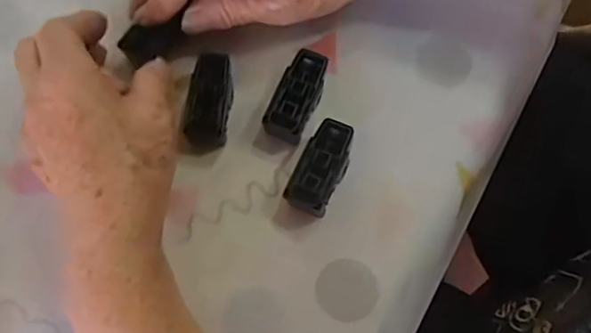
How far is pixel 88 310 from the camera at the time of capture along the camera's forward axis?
0.235 meters

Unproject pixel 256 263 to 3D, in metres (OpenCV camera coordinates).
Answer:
(-0.021, 0.052, 0.306)

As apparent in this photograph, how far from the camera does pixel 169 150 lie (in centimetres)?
27.8

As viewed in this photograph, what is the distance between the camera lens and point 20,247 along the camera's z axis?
30.6cm

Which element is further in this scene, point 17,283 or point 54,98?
point 17,283

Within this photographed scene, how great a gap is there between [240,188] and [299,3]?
0.107 metres

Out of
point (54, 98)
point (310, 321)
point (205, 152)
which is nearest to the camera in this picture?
point (54, 98)

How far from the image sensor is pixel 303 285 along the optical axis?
301 mm

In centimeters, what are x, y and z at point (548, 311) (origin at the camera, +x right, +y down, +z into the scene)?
(15.0, 8.6, 33.7)

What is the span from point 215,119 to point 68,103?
0.081 metres

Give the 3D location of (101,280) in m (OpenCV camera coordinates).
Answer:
(-0.081, 0.047, 0.237)

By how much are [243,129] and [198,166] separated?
0.033 meters

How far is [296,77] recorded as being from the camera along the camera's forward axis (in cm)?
31.8

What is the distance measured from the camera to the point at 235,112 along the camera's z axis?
0.334 m

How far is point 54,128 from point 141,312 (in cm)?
9.7

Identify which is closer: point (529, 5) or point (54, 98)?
point (54, 98)

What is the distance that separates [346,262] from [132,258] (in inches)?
4.50

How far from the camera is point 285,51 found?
0.342 meters

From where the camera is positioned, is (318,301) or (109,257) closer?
(109,257)

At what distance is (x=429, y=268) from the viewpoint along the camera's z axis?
30.6 cm

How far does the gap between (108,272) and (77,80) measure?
3.70 inches

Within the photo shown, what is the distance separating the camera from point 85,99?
0.266 metres

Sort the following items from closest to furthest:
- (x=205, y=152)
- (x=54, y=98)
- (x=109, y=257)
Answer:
1. (x=109, y=257)
2. (x=54, y=98)
3. (x=205, y=152)
